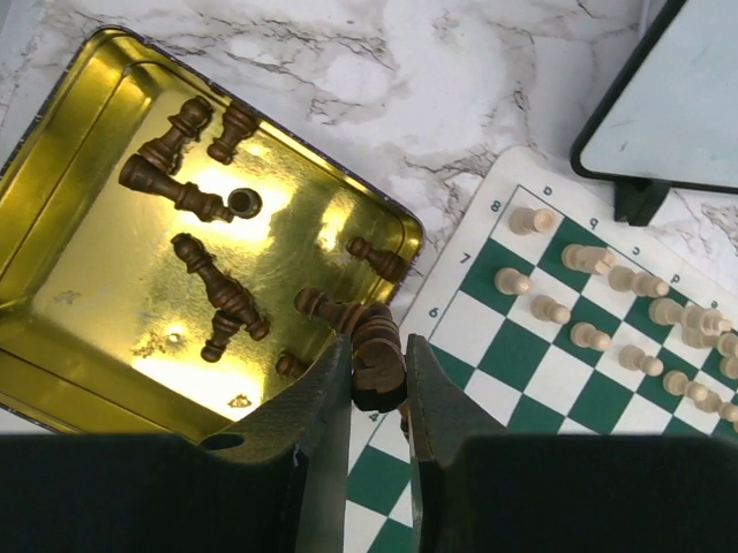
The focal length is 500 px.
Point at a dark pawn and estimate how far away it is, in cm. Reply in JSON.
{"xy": [160, 150], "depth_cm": 24.4}
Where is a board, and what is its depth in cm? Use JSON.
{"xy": [551, 386], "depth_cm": 32.5}
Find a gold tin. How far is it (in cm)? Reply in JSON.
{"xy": [65, 311], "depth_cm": 25.9}
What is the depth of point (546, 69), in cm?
30.0
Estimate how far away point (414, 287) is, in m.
0.300
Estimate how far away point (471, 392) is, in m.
0.314
